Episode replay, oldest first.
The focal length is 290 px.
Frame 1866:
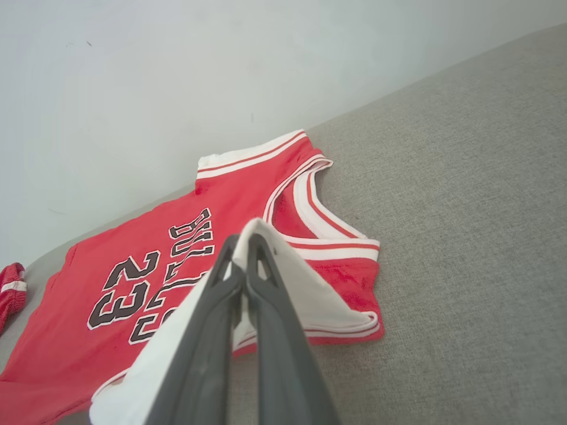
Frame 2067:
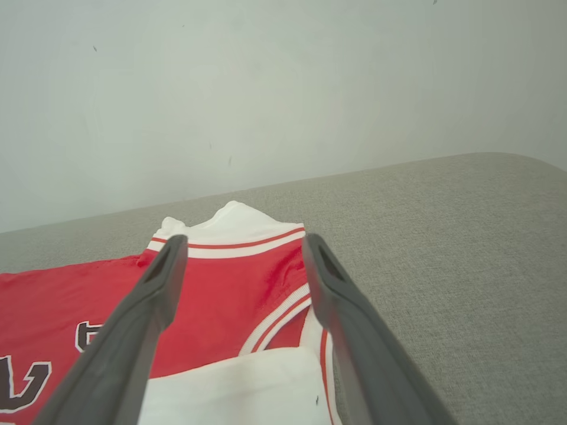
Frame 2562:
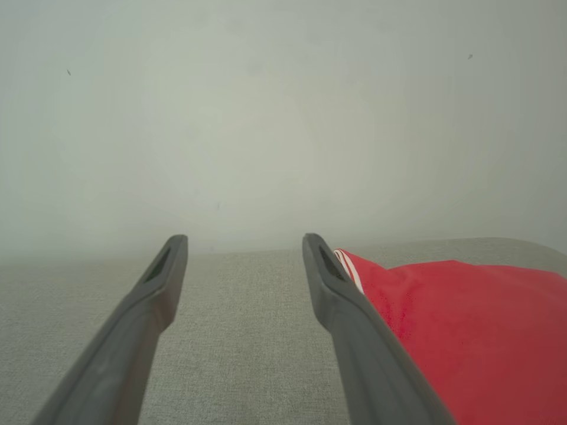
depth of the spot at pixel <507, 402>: 7 inches
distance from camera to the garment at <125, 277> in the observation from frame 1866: 12 inches
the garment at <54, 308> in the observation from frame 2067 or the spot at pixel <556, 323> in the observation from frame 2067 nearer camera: the spot at pixel <556, 323> in the observation from frame 2067
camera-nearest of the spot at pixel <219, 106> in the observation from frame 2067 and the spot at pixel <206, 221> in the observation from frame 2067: the spot at pixel <206, 221> in the observation from frame 2067
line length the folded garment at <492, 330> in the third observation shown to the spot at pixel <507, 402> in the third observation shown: 2 inches
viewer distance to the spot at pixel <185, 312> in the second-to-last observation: 8 inches
